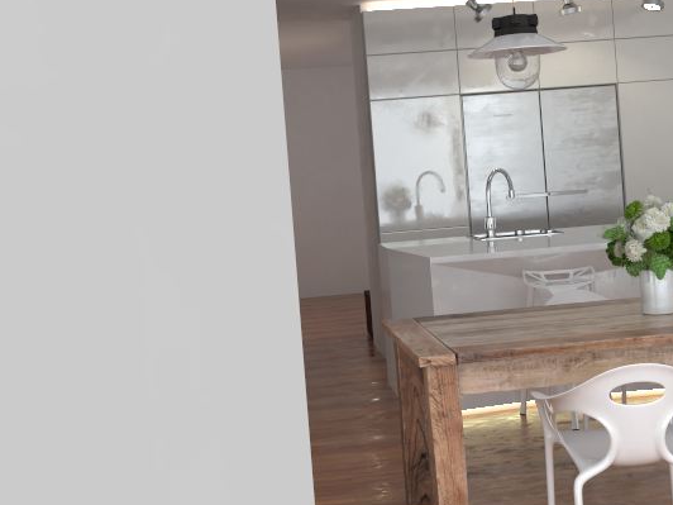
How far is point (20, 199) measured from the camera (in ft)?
5.58

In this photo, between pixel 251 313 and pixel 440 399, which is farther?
pixel 440 399

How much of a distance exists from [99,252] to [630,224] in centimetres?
277

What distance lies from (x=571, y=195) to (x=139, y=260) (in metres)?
6.44

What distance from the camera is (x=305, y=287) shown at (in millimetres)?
12356

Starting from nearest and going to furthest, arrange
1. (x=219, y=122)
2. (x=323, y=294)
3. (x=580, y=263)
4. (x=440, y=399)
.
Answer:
(x=219, y=122), (x=440, y=399), (x=580, y=263), (x=323, y=294)

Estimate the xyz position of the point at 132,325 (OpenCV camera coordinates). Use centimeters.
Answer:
(-31, 11, 173)

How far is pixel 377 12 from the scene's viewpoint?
25.1 feet

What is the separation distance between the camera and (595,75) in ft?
25.6

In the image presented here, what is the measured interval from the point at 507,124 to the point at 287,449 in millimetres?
6266

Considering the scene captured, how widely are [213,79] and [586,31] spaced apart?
6.49 m

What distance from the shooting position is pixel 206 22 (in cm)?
171

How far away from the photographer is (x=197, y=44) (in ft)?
5.60

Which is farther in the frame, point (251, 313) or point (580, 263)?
point (580, 263)

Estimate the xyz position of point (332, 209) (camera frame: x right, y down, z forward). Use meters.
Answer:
(-0.05, -0.47, 12.32)

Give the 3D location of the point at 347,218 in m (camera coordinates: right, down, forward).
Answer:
(0.12, -0.38, 12.35)

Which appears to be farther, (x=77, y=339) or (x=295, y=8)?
(x=295, y=8)

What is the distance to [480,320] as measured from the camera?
14.4 ft

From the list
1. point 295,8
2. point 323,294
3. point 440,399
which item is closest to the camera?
point 440,399

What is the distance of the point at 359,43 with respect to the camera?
26.1 feet

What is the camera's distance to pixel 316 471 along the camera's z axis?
5174mm

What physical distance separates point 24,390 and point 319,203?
10.6 metres

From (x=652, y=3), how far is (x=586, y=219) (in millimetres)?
1606
